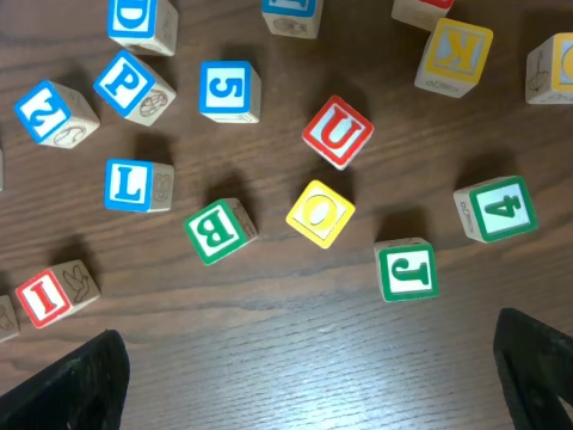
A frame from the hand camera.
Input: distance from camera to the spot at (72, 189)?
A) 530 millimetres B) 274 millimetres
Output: B)
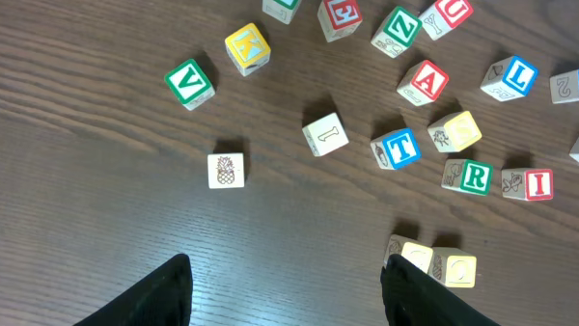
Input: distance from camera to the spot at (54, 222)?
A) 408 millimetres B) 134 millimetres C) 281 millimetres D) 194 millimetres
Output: C)
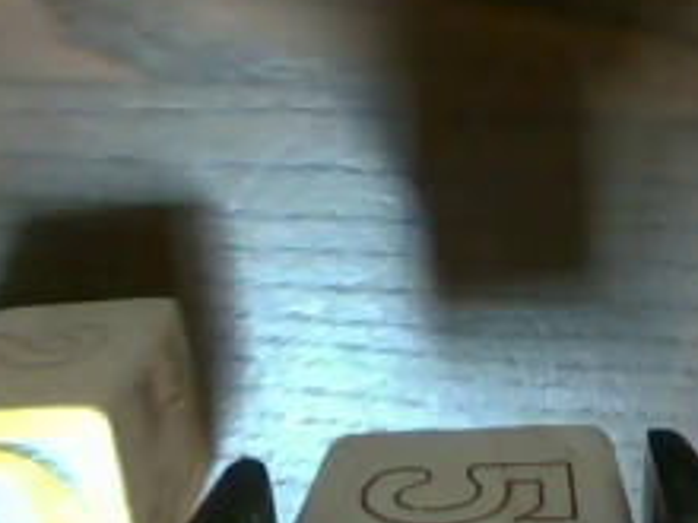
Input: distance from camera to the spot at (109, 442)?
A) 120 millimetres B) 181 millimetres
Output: A)
